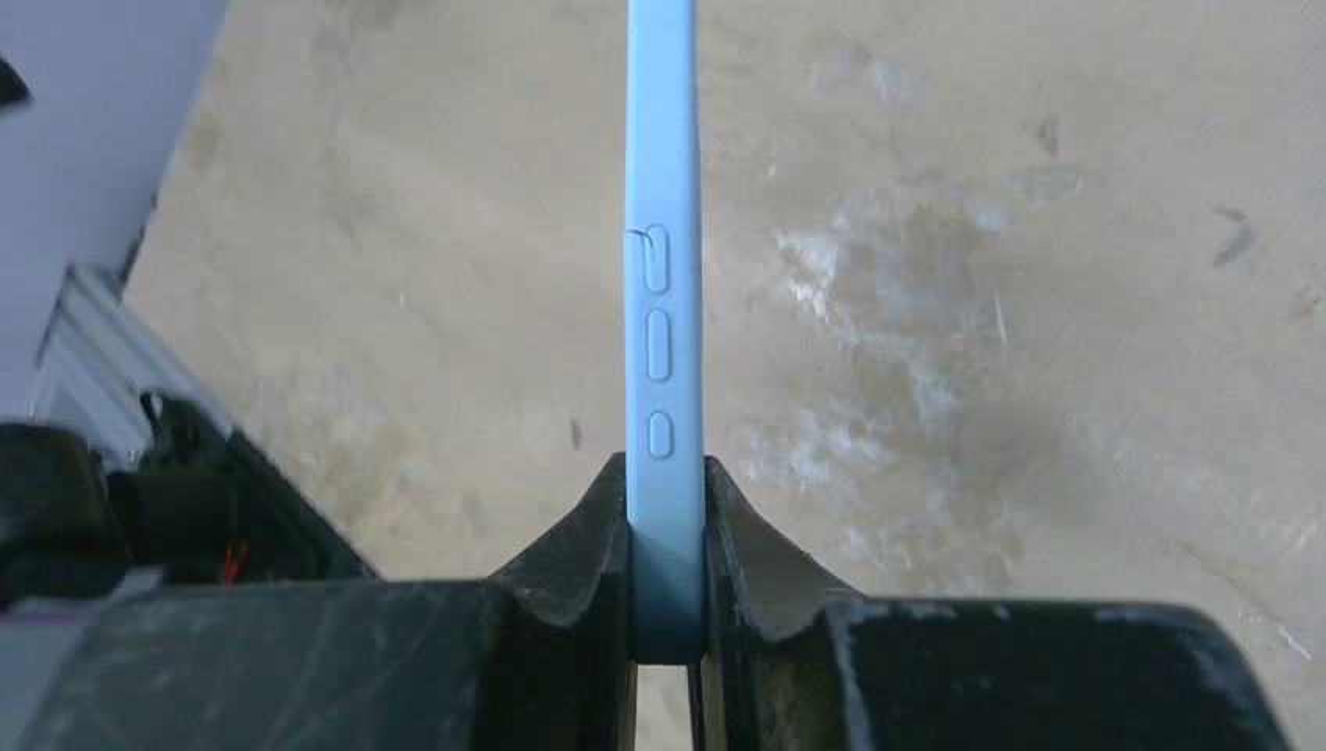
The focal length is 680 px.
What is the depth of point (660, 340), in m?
0.11
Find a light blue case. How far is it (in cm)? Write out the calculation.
Pixel: (660, 243)
Opposite edges: (625, 332), (700, 331)
Size in the image = sqrt((700 - 625)^2 + (332 - 331)^2) = 75 px
True size ≈ 1.2 cm
Distance from the camera = focal length * true size / size in the image = 680 * 1.2 / 75 = 10.9 cm
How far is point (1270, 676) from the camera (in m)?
0.21
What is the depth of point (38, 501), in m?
0.33
